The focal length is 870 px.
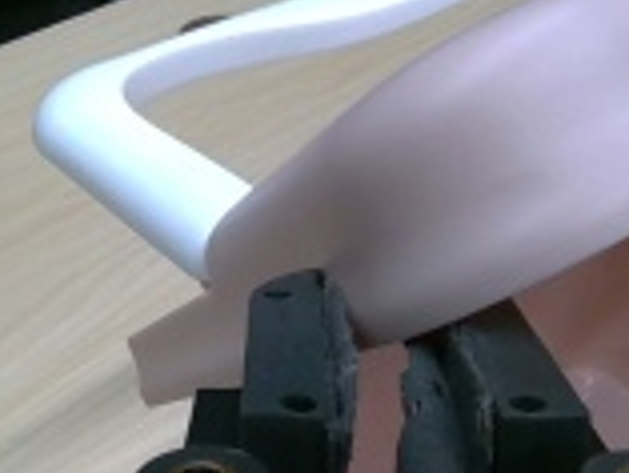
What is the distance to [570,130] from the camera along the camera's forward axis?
87 mm

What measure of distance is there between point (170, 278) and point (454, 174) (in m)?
0.35

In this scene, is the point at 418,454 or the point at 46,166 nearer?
the point at 418,454

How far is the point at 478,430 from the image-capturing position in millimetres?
78

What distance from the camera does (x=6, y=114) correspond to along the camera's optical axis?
0.54 m

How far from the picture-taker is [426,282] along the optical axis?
0.312 ft

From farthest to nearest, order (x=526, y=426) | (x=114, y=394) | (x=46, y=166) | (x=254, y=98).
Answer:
1. (x=254, y=98)
2. (x=46, y=166)
3. (x=114, y=394)
4. (x=526, y=426)

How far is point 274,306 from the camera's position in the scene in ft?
0.31

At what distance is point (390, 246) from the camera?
0.10m

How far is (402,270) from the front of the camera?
0.10m

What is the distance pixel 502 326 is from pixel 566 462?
0.02 meters

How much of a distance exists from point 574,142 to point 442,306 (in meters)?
0.02

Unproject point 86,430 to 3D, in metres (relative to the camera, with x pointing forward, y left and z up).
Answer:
(0.362, 0.097, -0.083)

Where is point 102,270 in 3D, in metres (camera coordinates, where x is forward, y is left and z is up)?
(0.435, 0.106, -0.017)

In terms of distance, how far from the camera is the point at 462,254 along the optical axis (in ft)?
0.30

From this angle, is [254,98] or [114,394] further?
[254,98]

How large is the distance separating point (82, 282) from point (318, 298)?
1.148 feet

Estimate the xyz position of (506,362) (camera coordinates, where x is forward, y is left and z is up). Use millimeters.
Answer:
(84, -19, -12)

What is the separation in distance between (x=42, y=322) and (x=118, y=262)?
51 millimetres

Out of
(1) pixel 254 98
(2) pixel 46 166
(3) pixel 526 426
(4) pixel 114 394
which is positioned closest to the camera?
(3) pixel 526 426

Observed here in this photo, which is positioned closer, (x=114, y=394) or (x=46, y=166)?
(x=114, y=394)

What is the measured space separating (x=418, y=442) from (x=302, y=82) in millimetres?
495

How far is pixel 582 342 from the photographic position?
1.219 ft
